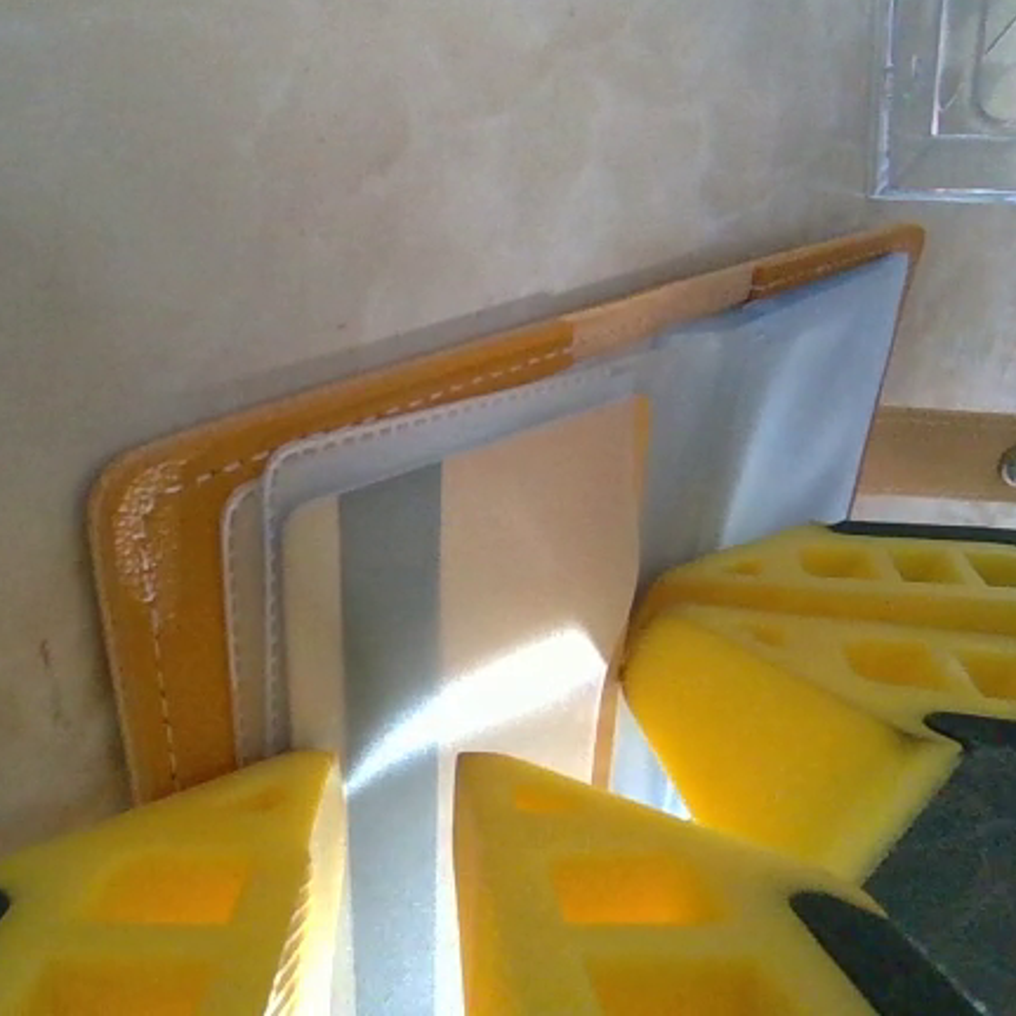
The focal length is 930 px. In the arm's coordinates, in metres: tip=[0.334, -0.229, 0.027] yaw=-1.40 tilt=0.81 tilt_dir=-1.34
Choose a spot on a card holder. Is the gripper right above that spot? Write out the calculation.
Card holder: at (180, 592)
Where the gripper would land: (359, 770)
Gap right in the picture ≈ -0.017 m
Gap up in the picture ≈ 0.028 m
Picture right, in the arm's axes = (cos(yaw), sin(yaw)) = (cos(-1.40), sin(-1.40)) = (0.170, -0.985)
Picture up, in the arm's axes = (-sin(yaw), cos(yaw)) = (0.985, 0.170)
Move = gap right * picture right + gap up * picture up = -0.017 * (0.170, -0.985) + 0.028 * (0.985, 0.170) = (0.025, 0.022) m
New position = tip + move = (0.334, -0.229) + (0.025, 0.022) = (0.359, -0.207) m
Distance to move = sqrt(0.025^2 + 0.022^2) = 0.033 m
Lined up (within 0.02 m)? 0.033 >= 0.02, so no
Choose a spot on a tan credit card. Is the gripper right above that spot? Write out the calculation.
Tan credit card: at (533, 545)
Where the gripper would land: (359, 770)
Gap right in the picture ≈ 0.027 m
Gap up in the picture ≈ 0.017 m
Picture right, in the arm's axes = (cos(yaw), sin(yaw)) = (cos(-1.40), sin(-1.40)) = (0.170, -0.985)
Picture up, in the arm's axes = (-sin(yaw), cos(yaw)) = (0.985, 0.170)
Move = gap right * picture right + gap up * picture up = 0.027 * (0.170, -0.985) + 0.017 * (0.985, 0.170) = (0.021, -0.024) m
New position = tip + move = (0.334, -0.229) + (0.021, -0.024) = (0.355, -0.253) m
Distance to move = sqrt(0.021^2 + (-0.024)^2) = 0.032 m
Lined up (within 0.02 m)? 0.032 >= 0.02, so no
